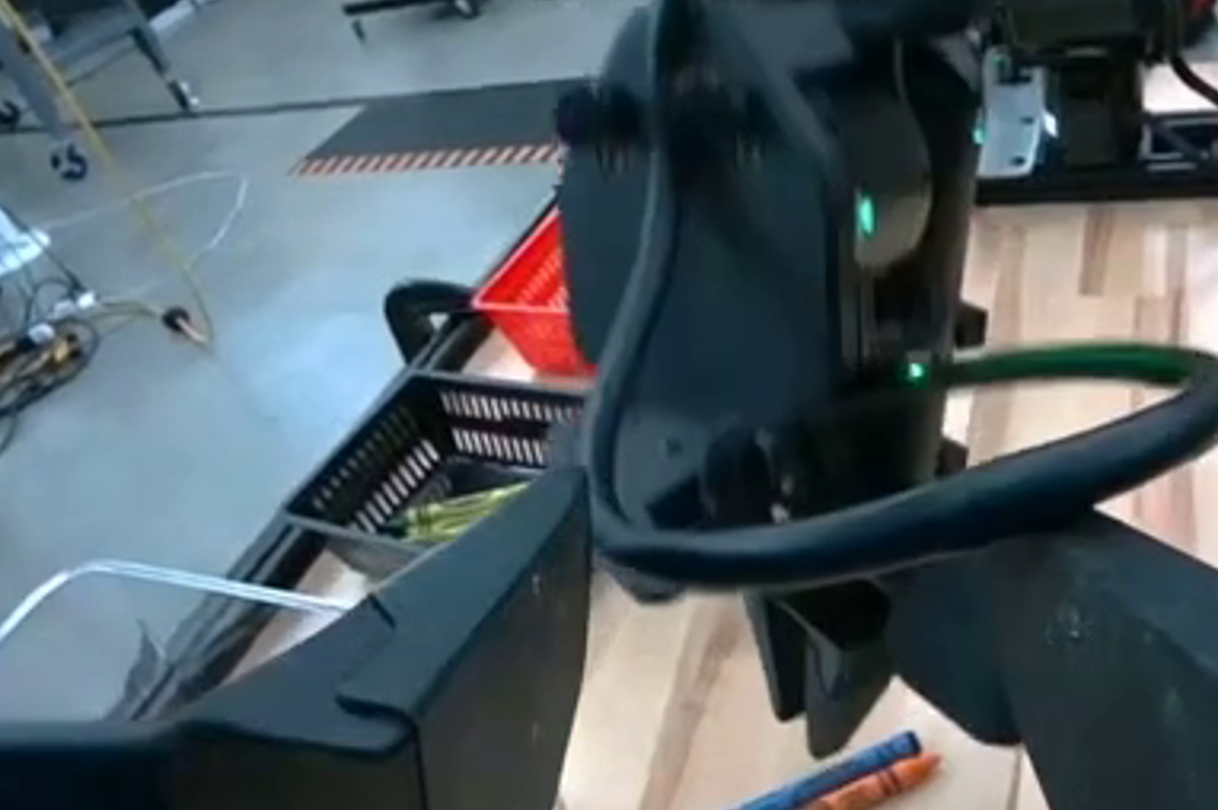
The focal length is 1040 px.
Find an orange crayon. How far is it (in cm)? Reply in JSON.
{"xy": [900, 776], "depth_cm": 36.1}
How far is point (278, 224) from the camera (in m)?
3.066
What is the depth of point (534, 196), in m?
2.776
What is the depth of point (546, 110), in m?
3.228
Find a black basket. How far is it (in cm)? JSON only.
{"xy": [454, 435], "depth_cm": 56.5}
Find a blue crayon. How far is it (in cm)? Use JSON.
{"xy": [782, 802], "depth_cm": 36.2}
